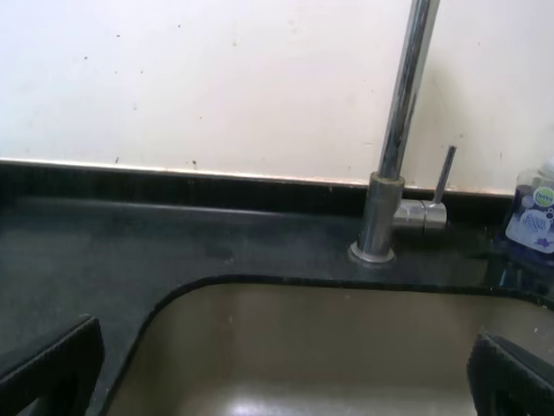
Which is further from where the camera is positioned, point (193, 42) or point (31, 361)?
point (193, 42)

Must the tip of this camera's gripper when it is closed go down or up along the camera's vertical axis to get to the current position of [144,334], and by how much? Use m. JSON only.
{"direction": "down", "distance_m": 0.071}

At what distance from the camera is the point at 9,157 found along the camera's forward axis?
46.9 cm

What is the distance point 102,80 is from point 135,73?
0.131ft

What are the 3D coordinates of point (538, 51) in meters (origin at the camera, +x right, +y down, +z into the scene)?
(0.309, -0.185, 0.435)

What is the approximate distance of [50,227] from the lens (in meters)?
0.427

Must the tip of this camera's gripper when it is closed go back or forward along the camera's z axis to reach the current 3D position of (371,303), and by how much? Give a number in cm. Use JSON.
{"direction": "forward", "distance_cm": 28.3}

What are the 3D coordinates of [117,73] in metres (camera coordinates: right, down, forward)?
(-0.182, -0.154, 0.436)

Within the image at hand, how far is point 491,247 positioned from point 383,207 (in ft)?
0.576

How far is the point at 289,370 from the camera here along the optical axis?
41.0cm

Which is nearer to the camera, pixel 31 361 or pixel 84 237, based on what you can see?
pixel 31 361

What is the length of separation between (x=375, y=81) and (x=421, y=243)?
0.656 ft

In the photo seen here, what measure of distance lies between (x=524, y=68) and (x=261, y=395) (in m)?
0.490

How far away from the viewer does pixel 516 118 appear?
18.41 inches

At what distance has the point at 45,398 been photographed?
3.24 inches

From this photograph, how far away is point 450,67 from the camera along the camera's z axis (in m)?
0.442

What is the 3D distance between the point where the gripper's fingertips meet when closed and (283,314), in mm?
297

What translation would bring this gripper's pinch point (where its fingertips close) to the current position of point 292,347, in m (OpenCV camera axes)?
(0.014, 0.118, 0.301)

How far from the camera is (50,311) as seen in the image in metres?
0.316

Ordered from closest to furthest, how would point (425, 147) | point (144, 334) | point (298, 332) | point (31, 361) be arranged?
point (31, 361), point (144, 334), point (298, 332), point (425, 147)

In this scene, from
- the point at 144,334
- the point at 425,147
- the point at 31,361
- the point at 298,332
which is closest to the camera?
the point at 31,361

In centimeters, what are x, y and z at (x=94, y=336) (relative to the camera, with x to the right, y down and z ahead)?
(-4.6, 3.2, 9.4)

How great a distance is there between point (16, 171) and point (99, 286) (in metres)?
0.221

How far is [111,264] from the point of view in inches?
14.75

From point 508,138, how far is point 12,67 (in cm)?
60.3

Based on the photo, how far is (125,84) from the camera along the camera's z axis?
1.444ft

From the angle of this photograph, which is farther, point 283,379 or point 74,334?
point 283,379
